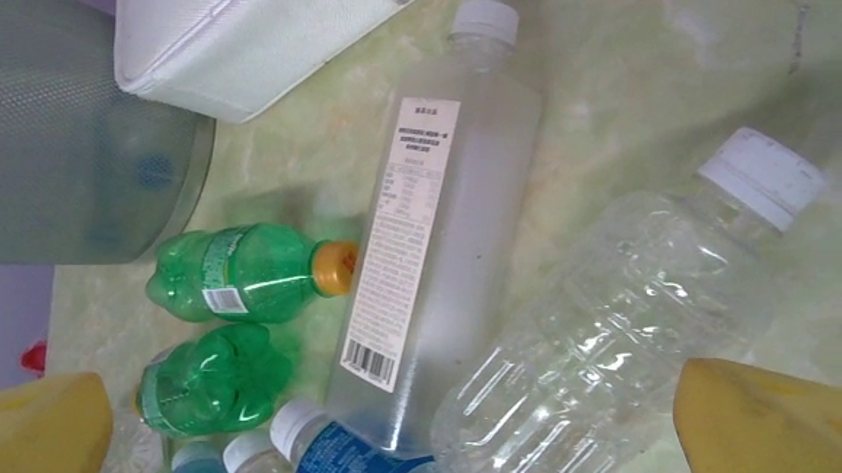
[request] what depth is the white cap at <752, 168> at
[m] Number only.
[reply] 0.173
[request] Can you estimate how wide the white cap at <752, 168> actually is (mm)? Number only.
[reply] 20
